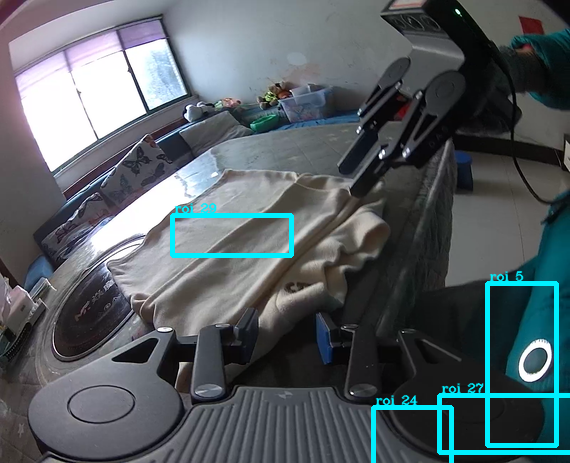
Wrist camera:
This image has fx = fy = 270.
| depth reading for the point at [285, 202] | 28.7 cm. |
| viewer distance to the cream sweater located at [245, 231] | 26.6 cm. |
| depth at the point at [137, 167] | 178.8 cm. |
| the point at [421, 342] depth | 8.1 cm. |
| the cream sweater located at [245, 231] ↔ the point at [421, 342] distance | 21.1 cm. |
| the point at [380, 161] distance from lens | 20.3 cm. |
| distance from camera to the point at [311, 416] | 5.0 cm. |
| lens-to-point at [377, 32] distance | 142.2 cm. |
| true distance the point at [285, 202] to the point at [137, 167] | 201.2 cm. |
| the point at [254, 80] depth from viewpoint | 236.2 cm. |
